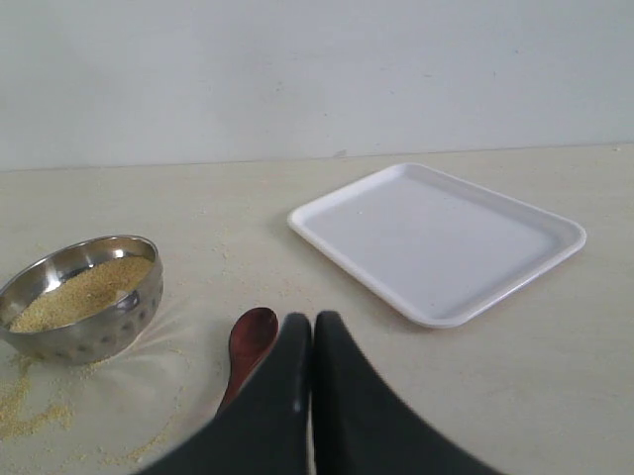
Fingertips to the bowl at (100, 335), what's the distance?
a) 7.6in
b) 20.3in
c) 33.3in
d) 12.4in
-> d
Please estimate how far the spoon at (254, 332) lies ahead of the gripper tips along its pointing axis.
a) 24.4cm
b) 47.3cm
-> a
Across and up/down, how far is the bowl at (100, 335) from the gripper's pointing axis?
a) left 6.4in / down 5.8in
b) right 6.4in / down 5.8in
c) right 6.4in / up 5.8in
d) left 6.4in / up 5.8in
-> a
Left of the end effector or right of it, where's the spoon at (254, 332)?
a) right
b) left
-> b
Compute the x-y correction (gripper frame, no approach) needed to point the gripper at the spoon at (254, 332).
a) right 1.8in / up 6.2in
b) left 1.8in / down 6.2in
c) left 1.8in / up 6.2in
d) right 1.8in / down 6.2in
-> b
